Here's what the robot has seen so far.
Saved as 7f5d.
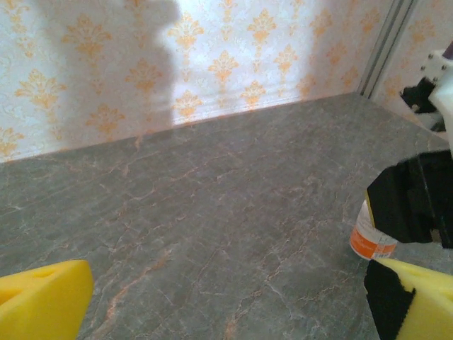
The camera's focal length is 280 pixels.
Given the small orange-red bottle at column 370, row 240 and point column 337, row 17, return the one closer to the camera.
the small orange-red bottle at column 370, row 240
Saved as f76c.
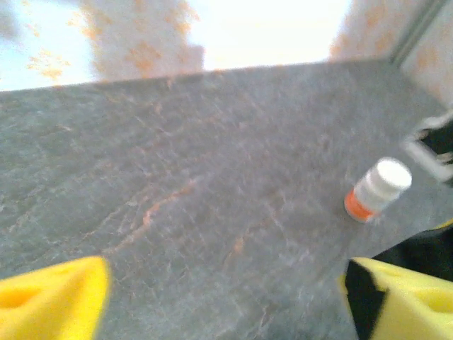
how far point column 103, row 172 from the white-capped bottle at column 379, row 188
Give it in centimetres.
34 centimetres
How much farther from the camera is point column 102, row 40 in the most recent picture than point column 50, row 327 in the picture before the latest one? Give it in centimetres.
36 centimetres
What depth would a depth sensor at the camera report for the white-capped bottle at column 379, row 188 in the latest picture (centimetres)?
33 centimetres
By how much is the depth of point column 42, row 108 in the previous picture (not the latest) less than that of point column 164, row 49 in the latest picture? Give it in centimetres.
9 centimetres
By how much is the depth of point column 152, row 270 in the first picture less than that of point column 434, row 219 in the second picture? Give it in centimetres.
10 centimetres
